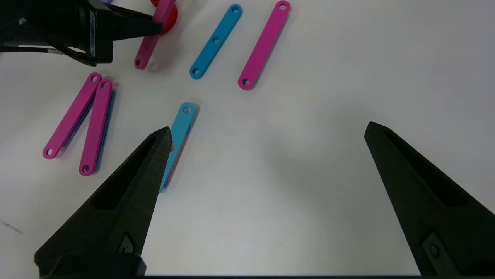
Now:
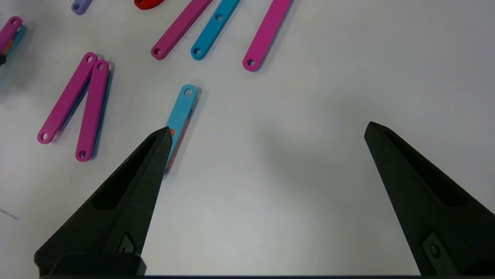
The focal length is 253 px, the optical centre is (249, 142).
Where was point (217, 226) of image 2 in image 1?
[214, 237]
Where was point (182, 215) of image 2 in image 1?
[181, 227]
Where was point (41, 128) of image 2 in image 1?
[46, 144]
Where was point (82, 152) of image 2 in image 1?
[86, 167]
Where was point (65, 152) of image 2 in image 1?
[68, 167]
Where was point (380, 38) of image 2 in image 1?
[365, 59]
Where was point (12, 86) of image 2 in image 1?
[19, 105]
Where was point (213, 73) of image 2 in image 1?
[211, 92]
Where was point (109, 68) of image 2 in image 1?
[112, 87]
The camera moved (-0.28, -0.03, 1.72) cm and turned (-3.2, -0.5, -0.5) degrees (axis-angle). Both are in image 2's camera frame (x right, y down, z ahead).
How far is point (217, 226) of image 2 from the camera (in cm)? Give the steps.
In image 1: (214, 237)
Lens distortion: small
With the camera's turn undone = (214, 237) rotated by (3.2, 0.5, 0.5) degrees = (216, 221)
Disparity in y = 221 - 226 = -5 px, too small to triangulate
Depth ≈ 27.2 cm
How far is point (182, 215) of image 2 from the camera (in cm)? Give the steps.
In image 1: (181, 227)
Lens distortion: small
With the camera's turn undone = (181, 227) rotated by (3.2, 0.5, 0.5) degrees = (184, 211)
Disparity in y = 211 - 215 = -4 px, too small to triangulate
Depth ≈ 28.0 cm
